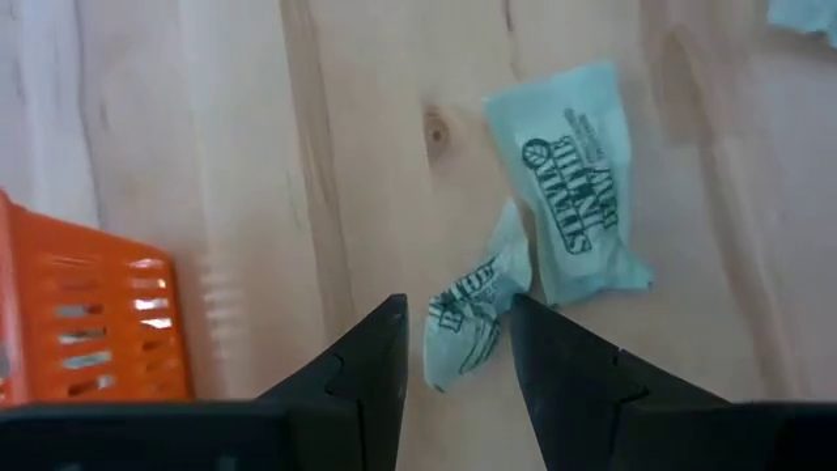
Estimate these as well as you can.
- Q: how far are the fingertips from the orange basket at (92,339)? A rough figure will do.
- The gap from the gripper tips to the orange basket is around 10 cm.
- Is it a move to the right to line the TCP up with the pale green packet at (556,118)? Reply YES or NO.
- YES
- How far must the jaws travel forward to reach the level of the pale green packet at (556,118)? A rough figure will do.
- Looking down the gripper's axis, the fingertips are behind the pale green packet at (556,118) by 2 cm.
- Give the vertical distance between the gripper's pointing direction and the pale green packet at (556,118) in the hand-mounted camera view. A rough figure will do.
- In the wrist view, the vertical jog that puts the tool tip in line with the pale green packet at (556,118) is 5 cm up.
